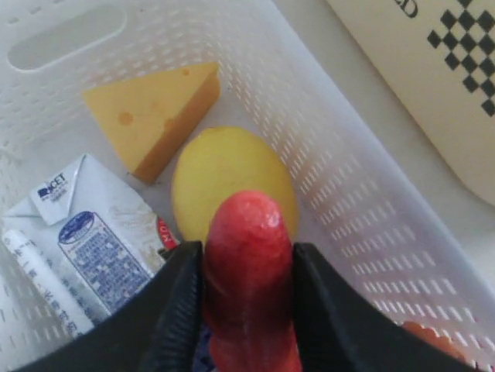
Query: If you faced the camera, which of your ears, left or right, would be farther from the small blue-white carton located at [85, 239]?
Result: left
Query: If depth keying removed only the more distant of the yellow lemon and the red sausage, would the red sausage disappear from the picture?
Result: no
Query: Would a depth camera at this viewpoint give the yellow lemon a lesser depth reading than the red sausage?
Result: no
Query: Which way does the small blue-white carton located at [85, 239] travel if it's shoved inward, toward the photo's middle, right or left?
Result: right
